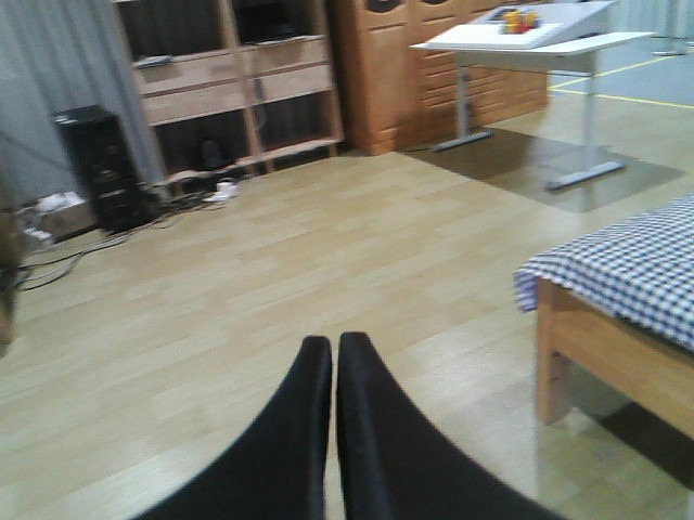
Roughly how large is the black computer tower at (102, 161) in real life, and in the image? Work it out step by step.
True span ≈ 69.1 cm
Edges: (81, 107), (129, 229)
Apparent span = √((129 − 81)² + (229 − 107)²) = 131 px
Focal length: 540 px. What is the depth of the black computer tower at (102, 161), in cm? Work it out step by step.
Distance from the camera = focal length × true span ÷ apparent span = 540 × 69.1 ÷ 131 = 284.8 cm
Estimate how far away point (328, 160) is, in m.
3.585
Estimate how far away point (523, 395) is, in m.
1.407
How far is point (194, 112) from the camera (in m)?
3.153
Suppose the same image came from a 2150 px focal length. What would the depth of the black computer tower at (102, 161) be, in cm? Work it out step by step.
Distance from the camera = focal length × true span ÷ apparent span = 2150 × 69.1 ÷ 131 = 1134.1 cm
